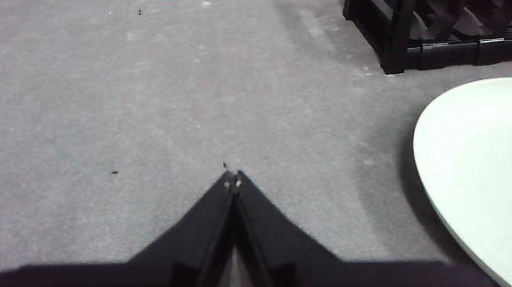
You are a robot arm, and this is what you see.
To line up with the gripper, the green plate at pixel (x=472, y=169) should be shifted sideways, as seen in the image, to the left.
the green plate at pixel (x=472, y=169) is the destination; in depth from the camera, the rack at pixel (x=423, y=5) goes closer
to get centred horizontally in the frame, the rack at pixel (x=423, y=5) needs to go left.
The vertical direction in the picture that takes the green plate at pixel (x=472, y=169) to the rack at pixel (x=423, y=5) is up.
